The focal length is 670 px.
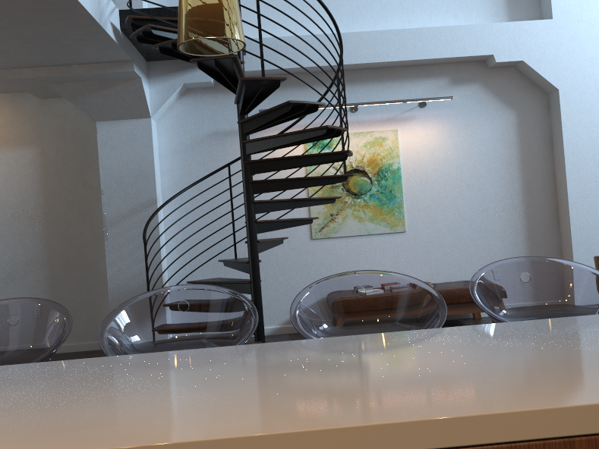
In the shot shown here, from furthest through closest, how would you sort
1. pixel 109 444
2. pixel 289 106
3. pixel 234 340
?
pixel 289 106 > pixel 234 340 > pixel 109 444

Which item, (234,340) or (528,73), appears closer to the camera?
(234,340)

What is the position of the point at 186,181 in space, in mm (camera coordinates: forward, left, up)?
(7764, 1298, 493)

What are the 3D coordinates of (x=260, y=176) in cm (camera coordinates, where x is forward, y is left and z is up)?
(778, 45, 56)

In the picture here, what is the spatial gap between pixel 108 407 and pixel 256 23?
697cm

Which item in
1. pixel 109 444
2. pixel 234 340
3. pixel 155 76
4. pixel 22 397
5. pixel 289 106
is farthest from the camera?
pixel 155 76

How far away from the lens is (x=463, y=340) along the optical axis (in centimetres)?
177

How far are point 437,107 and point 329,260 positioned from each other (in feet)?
7.20

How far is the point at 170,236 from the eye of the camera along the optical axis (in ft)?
25.4

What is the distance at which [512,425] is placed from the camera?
111 centimetres

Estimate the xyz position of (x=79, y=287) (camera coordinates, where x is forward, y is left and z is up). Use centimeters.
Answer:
(773, 250, -71)

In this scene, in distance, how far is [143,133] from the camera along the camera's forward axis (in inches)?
294

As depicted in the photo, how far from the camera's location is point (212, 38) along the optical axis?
154 centimetres

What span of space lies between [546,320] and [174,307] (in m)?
1.29

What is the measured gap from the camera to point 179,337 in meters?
2.46

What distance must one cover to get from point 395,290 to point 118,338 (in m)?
0.99

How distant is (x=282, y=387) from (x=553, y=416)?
552mm

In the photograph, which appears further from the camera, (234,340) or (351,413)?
(234,340)

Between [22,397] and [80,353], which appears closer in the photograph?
[22,397]

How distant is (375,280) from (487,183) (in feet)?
18.7

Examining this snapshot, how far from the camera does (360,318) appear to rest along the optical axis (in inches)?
97.0

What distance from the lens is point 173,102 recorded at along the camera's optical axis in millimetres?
7724

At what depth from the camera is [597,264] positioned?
15.7 ft
